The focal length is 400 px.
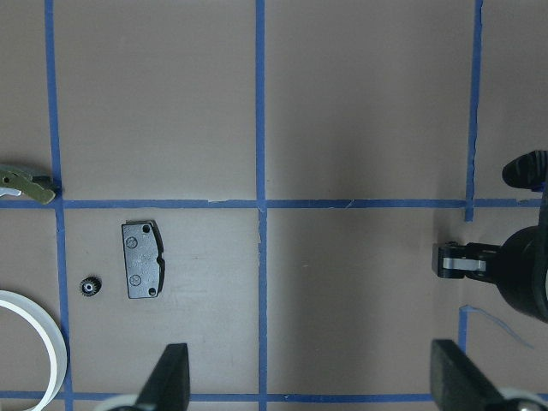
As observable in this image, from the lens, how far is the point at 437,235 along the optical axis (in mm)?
466

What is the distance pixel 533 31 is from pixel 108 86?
19.06 inches

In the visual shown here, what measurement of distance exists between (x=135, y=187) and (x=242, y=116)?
15.0 centimetres

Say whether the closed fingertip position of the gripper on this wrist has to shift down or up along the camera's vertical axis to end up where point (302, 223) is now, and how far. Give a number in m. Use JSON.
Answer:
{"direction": "up", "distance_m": 0.038}

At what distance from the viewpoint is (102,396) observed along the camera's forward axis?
49.0cm

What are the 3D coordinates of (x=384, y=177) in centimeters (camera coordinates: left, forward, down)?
(-12.5, 46.1, -3.4)

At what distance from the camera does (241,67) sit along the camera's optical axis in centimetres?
45.1

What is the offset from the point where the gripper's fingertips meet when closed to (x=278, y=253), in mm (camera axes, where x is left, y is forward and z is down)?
(10, 310, -2)

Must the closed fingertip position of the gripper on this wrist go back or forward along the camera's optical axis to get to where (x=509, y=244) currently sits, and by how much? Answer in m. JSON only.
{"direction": "forward", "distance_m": 0.157}

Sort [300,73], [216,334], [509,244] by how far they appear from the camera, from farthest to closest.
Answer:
[216,334] → [300,73] → [509,244]

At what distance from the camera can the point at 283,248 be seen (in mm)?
470

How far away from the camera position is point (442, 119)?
45.4 cm

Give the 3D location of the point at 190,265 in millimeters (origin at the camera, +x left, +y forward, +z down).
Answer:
(102, 473, 69)

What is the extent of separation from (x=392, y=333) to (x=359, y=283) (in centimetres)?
7.4

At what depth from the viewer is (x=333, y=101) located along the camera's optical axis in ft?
1.487

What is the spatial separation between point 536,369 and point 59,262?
591 millimetres

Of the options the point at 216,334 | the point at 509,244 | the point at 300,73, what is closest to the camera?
the point at 509,244

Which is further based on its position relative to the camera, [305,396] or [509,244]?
[305,396]

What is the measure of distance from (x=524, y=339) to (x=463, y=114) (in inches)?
11.02

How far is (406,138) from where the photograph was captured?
1.497ft

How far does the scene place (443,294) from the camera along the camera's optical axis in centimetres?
47.2

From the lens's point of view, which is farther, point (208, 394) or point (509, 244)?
point (208, 394)

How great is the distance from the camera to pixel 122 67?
45.2 cm

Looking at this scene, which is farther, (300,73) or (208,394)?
(208,394)

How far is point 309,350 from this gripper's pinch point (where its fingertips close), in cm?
34.2

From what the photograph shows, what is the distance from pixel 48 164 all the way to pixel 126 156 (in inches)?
3.65

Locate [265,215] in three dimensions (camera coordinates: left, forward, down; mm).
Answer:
(13, 466, 10)
